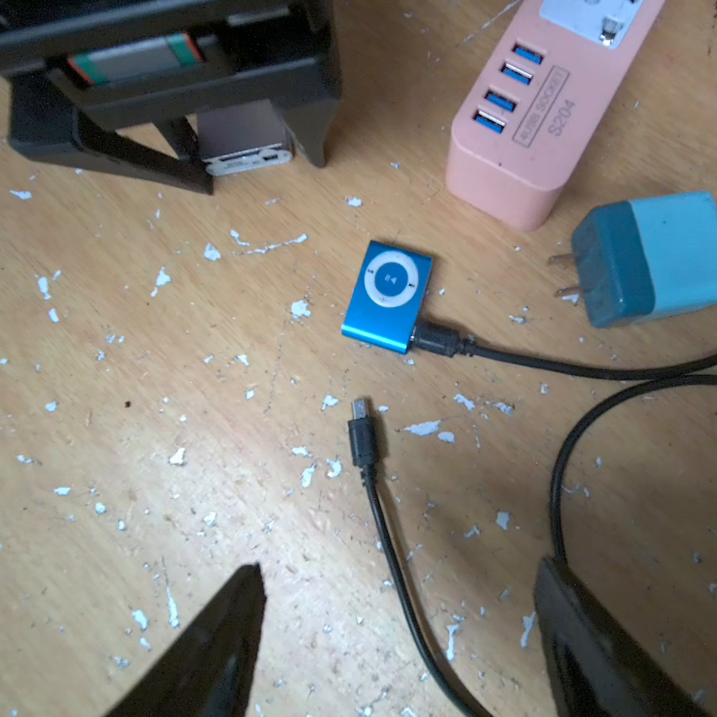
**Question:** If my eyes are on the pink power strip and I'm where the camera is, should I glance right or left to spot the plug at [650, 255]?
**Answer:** right

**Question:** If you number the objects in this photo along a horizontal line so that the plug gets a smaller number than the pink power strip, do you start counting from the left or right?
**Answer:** right

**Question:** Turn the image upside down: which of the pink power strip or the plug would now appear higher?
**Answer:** the plug

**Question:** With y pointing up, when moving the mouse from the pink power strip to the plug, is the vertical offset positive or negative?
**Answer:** negative

